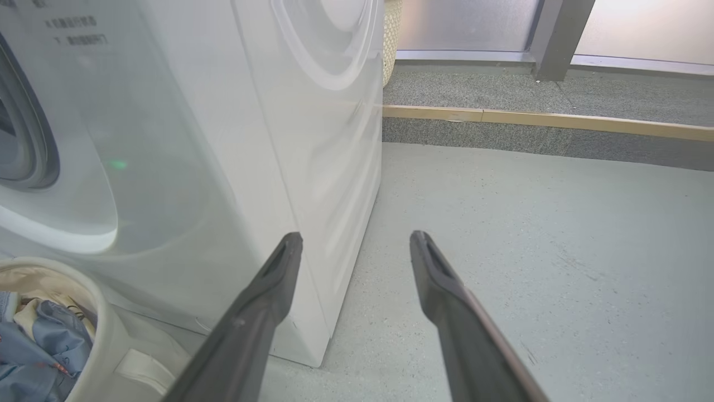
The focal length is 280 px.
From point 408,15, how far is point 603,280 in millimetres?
893

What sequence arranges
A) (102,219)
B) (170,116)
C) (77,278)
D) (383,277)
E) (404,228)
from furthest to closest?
(404,228) > (383,277) > (77,278) > (102,219) > (170,116)

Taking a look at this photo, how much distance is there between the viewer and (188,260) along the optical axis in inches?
8.48

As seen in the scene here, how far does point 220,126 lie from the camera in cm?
13.5

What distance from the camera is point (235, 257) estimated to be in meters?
0.192

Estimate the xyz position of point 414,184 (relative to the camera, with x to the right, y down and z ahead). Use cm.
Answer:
(15.0, -3.8, 69.0)

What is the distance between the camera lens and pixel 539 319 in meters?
0.435

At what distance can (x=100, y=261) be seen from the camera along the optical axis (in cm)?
27.9

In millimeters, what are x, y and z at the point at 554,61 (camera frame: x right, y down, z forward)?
(590, -406, 783)

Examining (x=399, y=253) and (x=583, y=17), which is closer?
(x=399, y=253)

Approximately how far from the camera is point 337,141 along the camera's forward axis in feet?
1.036

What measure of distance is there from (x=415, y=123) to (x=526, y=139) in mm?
302

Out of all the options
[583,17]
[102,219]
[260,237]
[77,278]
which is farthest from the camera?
[583,17]

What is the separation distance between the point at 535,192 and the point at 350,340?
0.550 metres

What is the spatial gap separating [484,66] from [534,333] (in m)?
0.797

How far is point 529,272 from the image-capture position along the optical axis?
49.8cm

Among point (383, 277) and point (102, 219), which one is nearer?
point (102, 219)

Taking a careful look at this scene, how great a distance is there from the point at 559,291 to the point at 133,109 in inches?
23.92

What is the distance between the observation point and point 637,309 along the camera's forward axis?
0.429 meters

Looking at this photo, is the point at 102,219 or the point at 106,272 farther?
the point at 106,272

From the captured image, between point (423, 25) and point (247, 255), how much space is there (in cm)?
98.4

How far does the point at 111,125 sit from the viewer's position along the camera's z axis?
12.9 cm

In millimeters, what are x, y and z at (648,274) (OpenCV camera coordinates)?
(539, 137, 473)
